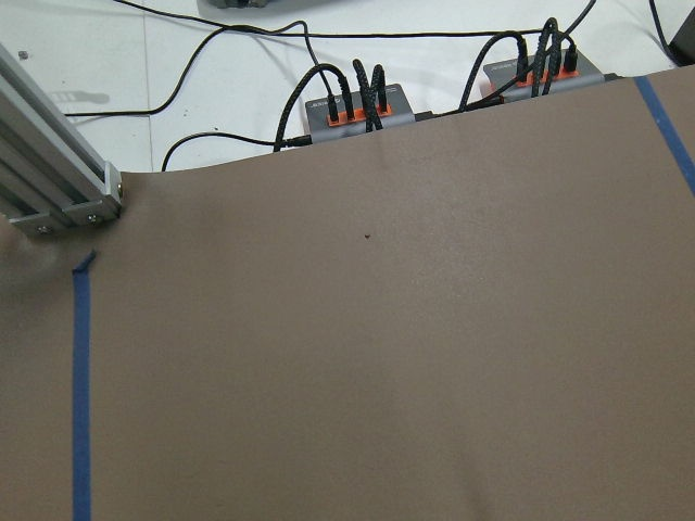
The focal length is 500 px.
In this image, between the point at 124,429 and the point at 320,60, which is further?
the point at 320,60

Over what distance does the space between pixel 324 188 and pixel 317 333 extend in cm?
10.1

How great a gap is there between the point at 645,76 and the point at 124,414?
0.41 meters

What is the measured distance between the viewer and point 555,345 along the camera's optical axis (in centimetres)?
29.0

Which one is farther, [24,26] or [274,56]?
[24,26]

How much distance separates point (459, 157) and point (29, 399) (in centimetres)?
30.9

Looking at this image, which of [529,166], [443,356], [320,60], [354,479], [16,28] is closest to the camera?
[354,479]

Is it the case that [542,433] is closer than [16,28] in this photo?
Yes

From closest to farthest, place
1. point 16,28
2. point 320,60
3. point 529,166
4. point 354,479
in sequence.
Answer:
point 354,479
point 529,166
point 320,60
point 16,28

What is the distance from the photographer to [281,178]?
1.131 feet

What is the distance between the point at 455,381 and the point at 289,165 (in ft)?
0.59

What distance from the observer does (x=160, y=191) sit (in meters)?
0.34

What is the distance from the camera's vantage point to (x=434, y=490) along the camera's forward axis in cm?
26.5

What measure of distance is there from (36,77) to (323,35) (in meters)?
0.31

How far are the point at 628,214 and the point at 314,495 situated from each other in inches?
10.04

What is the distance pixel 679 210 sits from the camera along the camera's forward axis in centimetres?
31.9

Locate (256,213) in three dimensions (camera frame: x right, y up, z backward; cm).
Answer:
(-6.1, 3.0, -33.5)

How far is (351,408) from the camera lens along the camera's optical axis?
0.929 feet

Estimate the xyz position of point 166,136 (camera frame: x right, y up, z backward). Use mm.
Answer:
(-180, 121, -495)

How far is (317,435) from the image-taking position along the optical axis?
27.9cm

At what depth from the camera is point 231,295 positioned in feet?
1.03

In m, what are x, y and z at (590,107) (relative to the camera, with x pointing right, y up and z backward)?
(0.170, 0.106, -0.353)

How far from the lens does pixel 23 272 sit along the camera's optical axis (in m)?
0.33
